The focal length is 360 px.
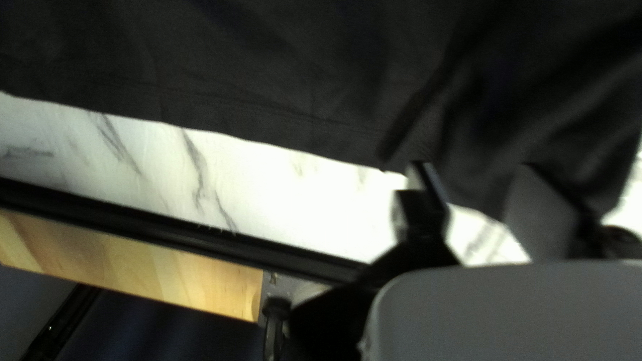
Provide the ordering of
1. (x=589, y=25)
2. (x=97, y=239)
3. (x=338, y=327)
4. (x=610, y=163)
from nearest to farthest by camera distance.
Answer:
(x=338, y=327) < (x=589, y=25) < (x=610, y=163) < (x=97, y=239)

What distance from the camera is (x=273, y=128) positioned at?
199 mm

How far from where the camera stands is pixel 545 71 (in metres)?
0.156

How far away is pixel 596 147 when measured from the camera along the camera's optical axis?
0.172 meters

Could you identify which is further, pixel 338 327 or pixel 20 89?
pixel 20 89

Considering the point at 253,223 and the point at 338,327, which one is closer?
the point at 338,327

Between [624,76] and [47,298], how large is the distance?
687 mm

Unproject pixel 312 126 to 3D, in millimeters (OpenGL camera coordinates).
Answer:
(-6, 34, -195)

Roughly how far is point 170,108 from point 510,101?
6.87 inches

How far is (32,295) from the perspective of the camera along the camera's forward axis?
500 mm

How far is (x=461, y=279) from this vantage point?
2.92 inches

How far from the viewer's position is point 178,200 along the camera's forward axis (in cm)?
26.0

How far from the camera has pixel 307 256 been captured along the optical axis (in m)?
0.278

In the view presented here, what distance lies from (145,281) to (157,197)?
15.3cm

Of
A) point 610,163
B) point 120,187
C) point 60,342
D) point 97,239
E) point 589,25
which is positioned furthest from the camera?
point 60,342

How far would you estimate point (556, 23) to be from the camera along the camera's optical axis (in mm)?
143

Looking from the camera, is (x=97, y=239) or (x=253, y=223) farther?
(x=97, y=239)

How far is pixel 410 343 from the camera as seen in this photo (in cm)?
6.4

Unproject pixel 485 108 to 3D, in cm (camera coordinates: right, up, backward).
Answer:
(7.7, 3.9, -17.2)

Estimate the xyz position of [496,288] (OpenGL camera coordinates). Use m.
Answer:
(0.035, -0.020, -0.072)

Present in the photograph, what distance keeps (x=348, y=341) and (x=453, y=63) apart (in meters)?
0.129

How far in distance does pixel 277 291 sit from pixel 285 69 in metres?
0.217

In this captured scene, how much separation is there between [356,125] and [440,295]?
0.430ft
